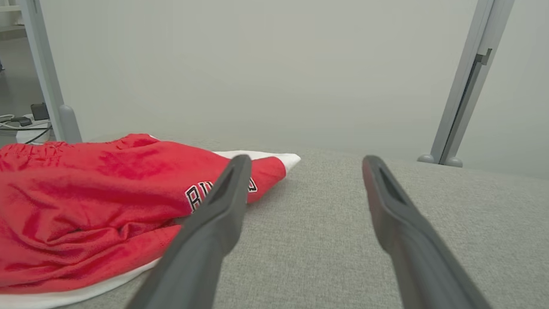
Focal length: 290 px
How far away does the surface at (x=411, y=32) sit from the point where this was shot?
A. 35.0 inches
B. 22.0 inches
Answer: B. 22.0 inches
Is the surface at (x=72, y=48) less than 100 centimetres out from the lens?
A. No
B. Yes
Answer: B. Yes
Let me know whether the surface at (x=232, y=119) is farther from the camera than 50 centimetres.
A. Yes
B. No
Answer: A. Yes
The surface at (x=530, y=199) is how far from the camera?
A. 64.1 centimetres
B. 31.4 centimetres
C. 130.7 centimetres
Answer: B. 31.4 centimetres
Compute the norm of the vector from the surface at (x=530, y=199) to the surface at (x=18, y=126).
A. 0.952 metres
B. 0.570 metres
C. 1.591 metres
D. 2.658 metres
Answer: C. 1.591 metres
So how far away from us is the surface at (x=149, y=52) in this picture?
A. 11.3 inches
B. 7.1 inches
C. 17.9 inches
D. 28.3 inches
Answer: D. 28.3 inches
